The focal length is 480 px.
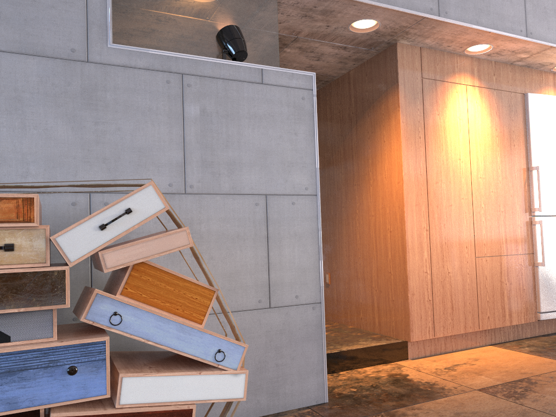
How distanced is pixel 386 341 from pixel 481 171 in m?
1.83

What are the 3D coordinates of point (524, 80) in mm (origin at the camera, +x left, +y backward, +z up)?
(-2288, -4864, 1400)

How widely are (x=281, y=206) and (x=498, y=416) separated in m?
1.75

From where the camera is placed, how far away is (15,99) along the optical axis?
239 centimetres

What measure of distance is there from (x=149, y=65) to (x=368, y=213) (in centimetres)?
250

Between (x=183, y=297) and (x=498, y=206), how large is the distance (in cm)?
353

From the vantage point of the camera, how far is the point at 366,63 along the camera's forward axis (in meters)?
4.53

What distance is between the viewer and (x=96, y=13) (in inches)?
102

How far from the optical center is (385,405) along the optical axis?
117 inches

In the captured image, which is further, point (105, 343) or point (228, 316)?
point (228, 316)

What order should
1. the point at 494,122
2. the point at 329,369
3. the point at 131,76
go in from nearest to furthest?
the point at 131,76, the point at 329,369, the point at 494,122

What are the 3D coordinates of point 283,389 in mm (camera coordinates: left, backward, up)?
(90, -2949, -1043)

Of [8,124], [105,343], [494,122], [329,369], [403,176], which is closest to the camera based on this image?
[105,343]

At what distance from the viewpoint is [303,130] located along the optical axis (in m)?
3.12

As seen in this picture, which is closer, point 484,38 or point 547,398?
point 547,398

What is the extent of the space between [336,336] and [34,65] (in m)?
3.15

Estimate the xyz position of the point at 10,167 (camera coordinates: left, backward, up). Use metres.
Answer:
(1.42, -2.36, 0.25)

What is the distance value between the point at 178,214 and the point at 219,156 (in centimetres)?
43

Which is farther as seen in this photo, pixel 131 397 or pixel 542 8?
pixel 542 8

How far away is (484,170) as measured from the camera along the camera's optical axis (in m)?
4.53

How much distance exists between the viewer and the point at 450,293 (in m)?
4.25

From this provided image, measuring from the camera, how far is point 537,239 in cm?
476

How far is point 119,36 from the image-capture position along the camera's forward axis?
108 inches
